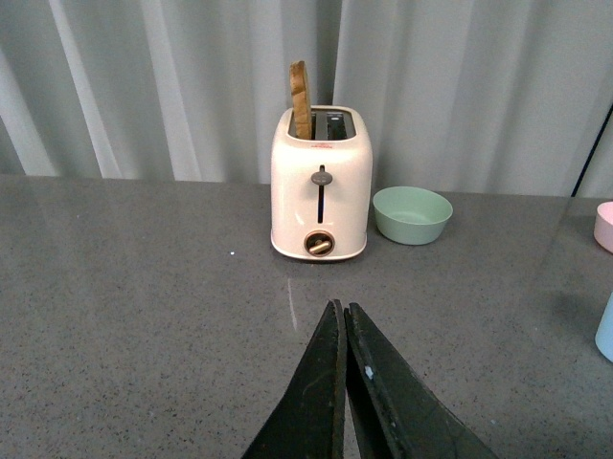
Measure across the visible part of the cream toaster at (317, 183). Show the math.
Physical size ≈ 12.2 cm
Edges: (271, 183), (370, 183)
Size in pixels = 370 - 271 = 99 px
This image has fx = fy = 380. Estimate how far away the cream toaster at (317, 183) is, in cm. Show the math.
Depth = focal length · physical size / size in pixels = 380 · 12.2 / 99 = 46.8 cm
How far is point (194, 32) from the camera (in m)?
0.606
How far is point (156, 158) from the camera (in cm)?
75.8
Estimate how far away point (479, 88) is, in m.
0.640
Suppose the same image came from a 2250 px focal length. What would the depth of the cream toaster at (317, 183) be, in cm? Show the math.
Depth = focal length · physical size / size in pixels = 2250 · 12.2 / 99 = 277.3 cm
